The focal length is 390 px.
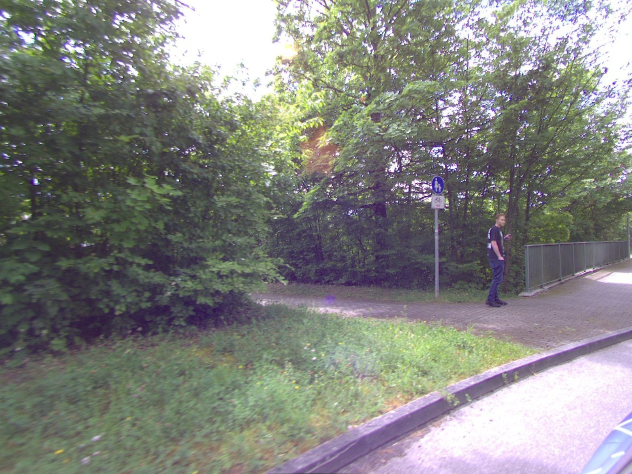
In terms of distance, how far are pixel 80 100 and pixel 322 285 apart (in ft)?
30.0

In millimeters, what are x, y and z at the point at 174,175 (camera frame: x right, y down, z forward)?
(-1891, -785, 5200)

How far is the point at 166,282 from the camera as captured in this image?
469 centimetres

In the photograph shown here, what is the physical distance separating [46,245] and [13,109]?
1.41 metres

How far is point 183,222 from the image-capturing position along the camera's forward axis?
4997 mm

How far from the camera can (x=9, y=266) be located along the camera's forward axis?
3397mm

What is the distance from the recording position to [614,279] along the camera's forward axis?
1243cm

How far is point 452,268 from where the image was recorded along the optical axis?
10588 millimetres

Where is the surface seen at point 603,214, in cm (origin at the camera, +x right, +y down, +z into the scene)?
(1485, -113, 2040)

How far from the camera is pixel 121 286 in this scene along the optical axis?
4135 millimetres

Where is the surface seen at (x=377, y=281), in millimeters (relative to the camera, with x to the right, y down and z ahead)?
(1885, 1308, 12074)

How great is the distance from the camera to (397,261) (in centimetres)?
1071

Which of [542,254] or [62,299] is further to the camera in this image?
[542,254]

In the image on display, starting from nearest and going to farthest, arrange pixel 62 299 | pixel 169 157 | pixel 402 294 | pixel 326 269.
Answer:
1. pixel 62 299
2. pixel 169 157
3. pixel 402 294
4. pixel 326 269

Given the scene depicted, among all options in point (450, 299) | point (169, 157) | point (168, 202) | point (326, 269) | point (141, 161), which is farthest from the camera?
point (326, 269)

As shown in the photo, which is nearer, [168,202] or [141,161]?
[168,202]

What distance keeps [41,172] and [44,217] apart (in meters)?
0.52

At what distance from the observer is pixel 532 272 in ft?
30.9

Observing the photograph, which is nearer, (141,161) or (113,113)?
(113,113)

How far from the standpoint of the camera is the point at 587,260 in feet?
47.6

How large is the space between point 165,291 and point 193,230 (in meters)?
1.10

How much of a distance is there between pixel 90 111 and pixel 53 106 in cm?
28

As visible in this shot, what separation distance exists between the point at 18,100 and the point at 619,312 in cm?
910
